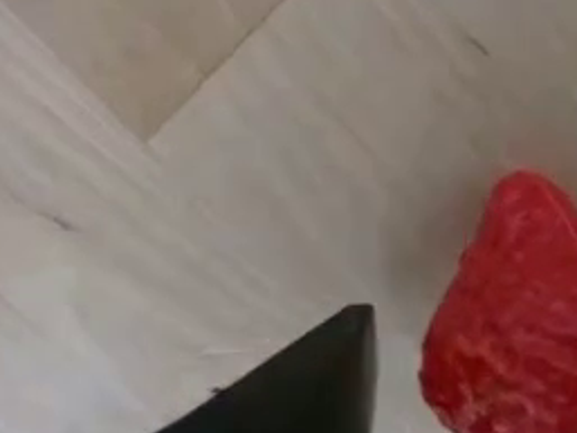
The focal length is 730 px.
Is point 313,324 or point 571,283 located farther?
point 313,324

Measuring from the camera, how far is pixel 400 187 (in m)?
0.103

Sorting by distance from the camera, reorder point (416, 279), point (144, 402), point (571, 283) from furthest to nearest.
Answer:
point (144, 402)
point (416, 279)
point (571, 283)

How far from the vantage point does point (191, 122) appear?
0.110m

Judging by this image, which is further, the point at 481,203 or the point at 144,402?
the point at 144,402

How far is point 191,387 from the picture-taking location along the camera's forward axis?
5.36 inches

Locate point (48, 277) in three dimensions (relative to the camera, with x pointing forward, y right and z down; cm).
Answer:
(13.4, -3.9, 1.0)

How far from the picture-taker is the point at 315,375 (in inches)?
3.18

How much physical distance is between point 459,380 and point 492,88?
0.038 m

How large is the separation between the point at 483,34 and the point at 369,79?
1.7 cm

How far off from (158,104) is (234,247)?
0.025m

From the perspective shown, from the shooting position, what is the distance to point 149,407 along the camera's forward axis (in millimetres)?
142

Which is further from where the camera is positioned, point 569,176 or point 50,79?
point 50,79

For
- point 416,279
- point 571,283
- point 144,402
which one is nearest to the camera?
point 571,283

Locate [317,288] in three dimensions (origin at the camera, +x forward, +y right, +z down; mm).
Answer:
(116, 5, 11)

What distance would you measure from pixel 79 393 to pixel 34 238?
0.033m

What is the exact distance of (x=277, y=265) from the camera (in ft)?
0.384

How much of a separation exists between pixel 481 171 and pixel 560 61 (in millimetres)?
19

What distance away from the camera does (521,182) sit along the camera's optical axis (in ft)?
0.308

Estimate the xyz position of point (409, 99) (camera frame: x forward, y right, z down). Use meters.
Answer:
(0.096, 0.016, -0.016)

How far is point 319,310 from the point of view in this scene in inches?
4.66

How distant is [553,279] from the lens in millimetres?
87
